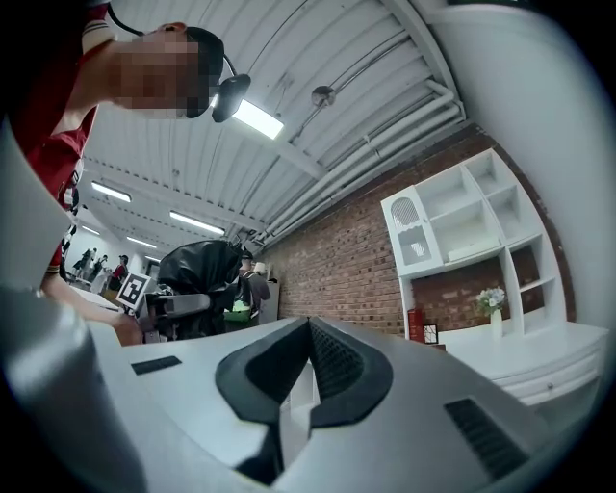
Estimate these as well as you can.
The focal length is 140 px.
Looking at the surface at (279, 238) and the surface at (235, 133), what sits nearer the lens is the surface at (235, 133).
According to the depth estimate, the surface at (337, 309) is 1.6 m from the camera.
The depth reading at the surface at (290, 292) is 2.4 m.
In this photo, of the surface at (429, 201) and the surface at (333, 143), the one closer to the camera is the surface at (429, 201).
